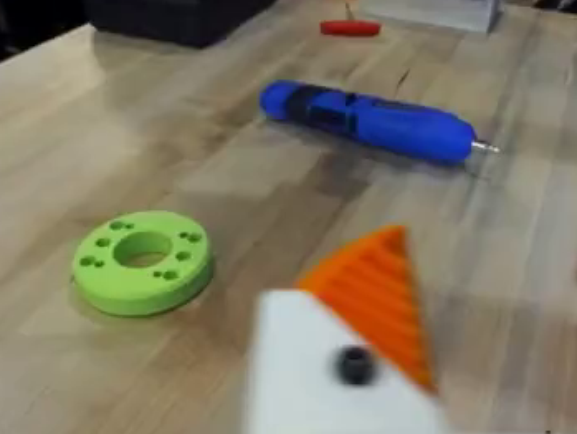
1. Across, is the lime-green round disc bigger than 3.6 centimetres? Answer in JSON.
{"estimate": true}
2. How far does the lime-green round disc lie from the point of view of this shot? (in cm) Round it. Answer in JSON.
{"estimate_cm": 42}
